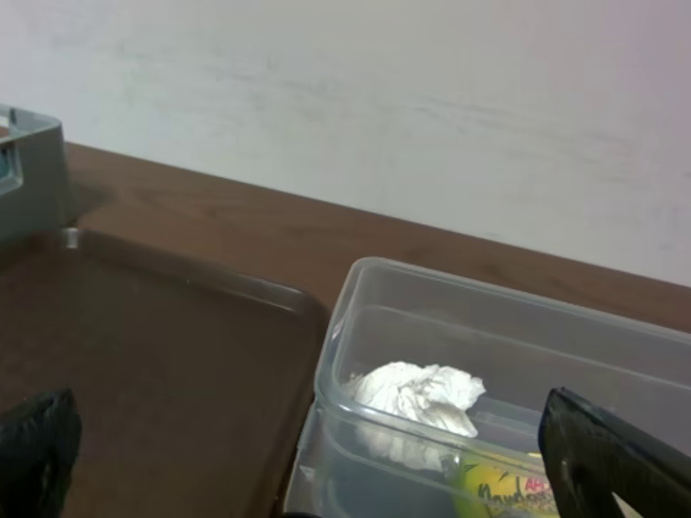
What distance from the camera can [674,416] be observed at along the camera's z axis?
0.313m

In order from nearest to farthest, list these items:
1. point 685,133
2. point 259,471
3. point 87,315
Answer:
point 259,471 → point 87,315 → point 685,133

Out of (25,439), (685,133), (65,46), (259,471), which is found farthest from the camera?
(65,46)

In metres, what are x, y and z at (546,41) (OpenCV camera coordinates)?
(0.210, -0.230, 0.507)

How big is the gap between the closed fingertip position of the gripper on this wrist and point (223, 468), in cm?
19.8

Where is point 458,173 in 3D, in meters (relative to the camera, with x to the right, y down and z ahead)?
(0.136, -0.105, 0.585)

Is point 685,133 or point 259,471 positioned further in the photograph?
point 685,133

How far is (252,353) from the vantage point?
351 mm

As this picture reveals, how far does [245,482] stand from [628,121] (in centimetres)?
53.0

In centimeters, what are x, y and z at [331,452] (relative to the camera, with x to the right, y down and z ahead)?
(-0.7, 8.7, 21.1)

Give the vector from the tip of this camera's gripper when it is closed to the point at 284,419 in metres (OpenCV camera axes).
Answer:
(-0.032, 0.070, 0.208)

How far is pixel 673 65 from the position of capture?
1.645ft

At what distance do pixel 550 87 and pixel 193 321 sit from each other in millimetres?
448

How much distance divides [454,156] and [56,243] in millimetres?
447

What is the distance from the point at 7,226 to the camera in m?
0.389

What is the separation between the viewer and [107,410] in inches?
11.02

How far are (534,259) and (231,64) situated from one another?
44.2 centimetres

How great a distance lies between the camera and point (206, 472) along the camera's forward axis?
0.846ft

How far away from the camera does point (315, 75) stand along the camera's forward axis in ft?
1.829

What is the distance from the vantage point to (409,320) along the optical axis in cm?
31.3

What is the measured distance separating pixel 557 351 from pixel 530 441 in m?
0.070

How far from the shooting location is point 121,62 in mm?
588

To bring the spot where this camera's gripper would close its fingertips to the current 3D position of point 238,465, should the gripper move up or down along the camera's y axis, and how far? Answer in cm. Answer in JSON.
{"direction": "down", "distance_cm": 8.5}

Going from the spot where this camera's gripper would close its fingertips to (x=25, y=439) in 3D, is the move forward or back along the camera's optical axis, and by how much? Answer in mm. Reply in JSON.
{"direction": "back", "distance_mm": 21}

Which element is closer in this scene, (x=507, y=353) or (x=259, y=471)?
(x=259, y=471)

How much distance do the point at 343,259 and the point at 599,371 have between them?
0.859ft

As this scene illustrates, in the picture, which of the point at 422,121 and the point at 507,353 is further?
the point at 422,121
